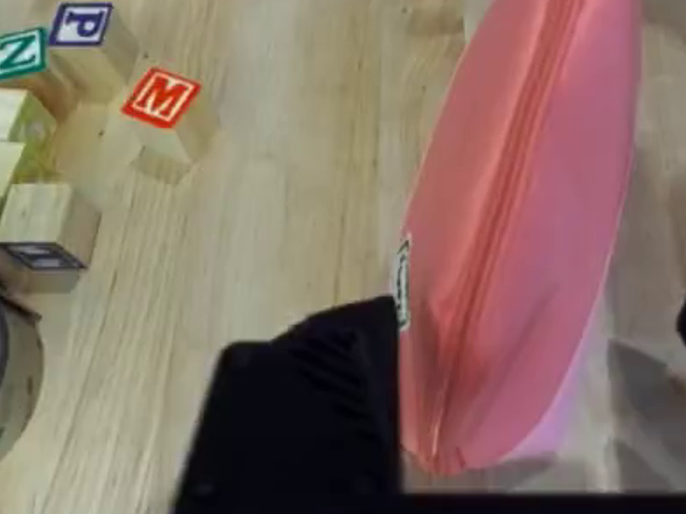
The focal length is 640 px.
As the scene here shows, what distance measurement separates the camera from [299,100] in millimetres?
342

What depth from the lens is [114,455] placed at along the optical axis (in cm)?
27.6

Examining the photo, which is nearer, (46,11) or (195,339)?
(195,339)

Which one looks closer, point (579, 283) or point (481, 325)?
point (481, 325)

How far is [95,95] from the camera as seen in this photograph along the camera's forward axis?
35.8cm

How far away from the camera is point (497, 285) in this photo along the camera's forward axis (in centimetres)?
19.3

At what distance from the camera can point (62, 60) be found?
1.121 feet

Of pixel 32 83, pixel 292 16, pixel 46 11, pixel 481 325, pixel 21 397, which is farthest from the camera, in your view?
pixel 46 11

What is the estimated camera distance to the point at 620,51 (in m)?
0.240

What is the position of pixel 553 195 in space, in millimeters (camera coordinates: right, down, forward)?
(70, -20, 207)

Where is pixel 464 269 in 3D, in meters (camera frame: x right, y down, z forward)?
(0.039, 0.004, 0.200)

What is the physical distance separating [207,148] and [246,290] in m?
0.084

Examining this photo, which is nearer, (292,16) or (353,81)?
(353,81)

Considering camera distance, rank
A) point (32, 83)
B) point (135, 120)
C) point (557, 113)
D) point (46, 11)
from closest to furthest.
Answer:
point (557, 113), point (135, 120), point (32, 83), point (46, 11)

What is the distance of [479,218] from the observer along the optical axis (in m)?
0.202

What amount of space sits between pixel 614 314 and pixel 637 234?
4.2cm

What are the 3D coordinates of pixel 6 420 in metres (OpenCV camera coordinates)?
(-0.139, 0.068, 0.276)

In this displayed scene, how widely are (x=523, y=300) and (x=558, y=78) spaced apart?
80mm

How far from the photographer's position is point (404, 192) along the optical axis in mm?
311

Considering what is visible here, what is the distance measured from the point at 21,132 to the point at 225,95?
100mm

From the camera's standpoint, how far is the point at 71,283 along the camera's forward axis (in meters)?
0.314

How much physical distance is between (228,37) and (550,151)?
0.225 metres

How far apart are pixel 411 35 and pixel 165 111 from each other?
0.453 ft
